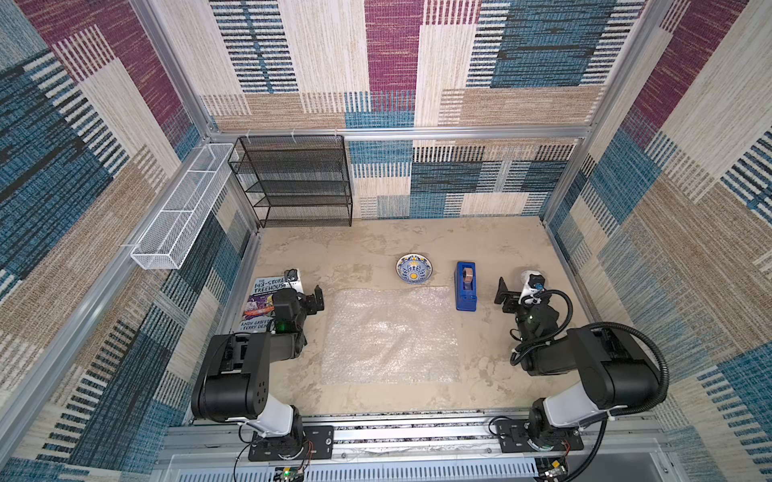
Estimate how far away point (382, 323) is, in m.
0.94
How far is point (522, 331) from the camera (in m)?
0.77
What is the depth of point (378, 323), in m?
0.94
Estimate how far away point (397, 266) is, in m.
1.03
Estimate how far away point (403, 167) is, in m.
1.09
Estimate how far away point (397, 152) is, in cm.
104.3
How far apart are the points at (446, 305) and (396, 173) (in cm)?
50.0
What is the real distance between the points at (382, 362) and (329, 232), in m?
0.56
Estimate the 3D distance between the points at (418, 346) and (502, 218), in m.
0.66
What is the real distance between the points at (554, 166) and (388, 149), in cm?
59.8
